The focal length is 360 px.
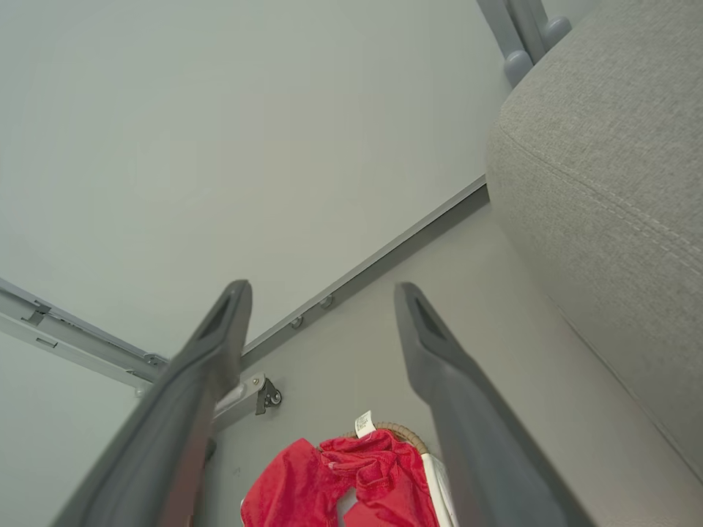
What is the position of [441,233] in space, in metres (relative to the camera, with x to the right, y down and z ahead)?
(0.191, -0.063, 0.789)

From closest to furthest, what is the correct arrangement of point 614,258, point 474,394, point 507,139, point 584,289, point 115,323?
1. point 474,394
2. point 614,258
3. point 584,289
4. point 507,139
5. point 115,323

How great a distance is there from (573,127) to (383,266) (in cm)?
59.2

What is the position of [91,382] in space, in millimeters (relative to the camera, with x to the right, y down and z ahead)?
(-512, 236, 648)

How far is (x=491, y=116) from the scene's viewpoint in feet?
2.058

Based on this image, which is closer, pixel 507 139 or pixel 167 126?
pixel 507 139

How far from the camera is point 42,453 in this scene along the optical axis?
0.520 meters

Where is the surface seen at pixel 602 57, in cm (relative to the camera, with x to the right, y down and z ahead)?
(18.2, -15.0, 27.3)

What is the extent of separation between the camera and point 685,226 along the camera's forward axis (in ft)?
0.641

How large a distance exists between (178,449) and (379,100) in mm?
600

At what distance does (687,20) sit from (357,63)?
39.5 centimetres

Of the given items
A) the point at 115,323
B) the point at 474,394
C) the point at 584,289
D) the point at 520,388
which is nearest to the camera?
the point at 474,394

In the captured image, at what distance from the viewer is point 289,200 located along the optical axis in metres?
0.654

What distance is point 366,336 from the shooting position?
0.751 meters

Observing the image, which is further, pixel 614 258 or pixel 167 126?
pixel 167 126

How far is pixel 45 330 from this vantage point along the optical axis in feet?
2.091

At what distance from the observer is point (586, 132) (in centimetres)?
25.9

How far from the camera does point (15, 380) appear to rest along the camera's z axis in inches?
21.27

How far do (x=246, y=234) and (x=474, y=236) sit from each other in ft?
1.458

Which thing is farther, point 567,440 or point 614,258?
point 567,440

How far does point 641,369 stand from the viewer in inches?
9.94

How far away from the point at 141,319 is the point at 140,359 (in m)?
0.132

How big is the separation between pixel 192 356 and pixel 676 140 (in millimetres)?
265
